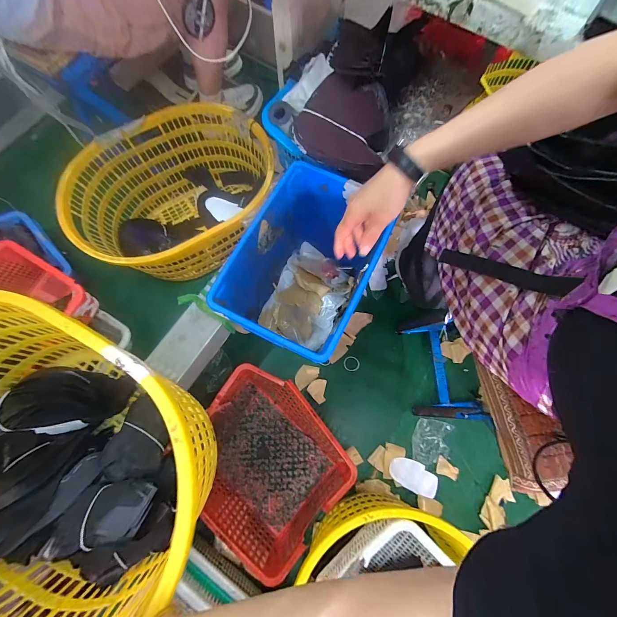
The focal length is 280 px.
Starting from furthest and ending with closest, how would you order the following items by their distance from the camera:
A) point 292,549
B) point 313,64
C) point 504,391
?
point 292,549 > point 313,64 > point 504,391

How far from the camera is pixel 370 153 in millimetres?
607

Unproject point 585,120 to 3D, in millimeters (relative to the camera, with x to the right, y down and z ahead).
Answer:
(267, -182, 262)

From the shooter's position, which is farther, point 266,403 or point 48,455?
point 266,403

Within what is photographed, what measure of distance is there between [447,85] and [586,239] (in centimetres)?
42.8

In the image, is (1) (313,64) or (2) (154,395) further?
(1) (313,64)

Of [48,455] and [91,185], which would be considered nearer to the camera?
[48,455]

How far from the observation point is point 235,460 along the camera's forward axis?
0.884m

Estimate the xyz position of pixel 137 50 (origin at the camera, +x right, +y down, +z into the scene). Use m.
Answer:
(-0.430, -0.653, 0.709)

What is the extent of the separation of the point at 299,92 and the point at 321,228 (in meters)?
0.329

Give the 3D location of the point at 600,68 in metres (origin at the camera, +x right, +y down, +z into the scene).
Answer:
(0.241, -0.198, 0.224)

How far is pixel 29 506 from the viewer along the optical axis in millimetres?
514

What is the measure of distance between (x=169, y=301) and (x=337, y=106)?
82.5cm

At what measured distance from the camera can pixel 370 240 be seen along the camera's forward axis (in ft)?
1.190

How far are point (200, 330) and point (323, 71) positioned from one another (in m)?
0.713

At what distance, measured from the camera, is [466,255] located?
0.450 m

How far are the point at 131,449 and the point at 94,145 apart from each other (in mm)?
866

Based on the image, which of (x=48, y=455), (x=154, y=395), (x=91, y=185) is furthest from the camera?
(x=91, y=185)

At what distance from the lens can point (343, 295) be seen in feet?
2.842

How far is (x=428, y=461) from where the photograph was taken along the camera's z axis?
877 millimetres

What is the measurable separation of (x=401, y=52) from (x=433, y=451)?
3.415 ft

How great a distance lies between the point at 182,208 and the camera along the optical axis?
1.112m

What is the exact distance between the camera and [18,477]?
55.6 cm
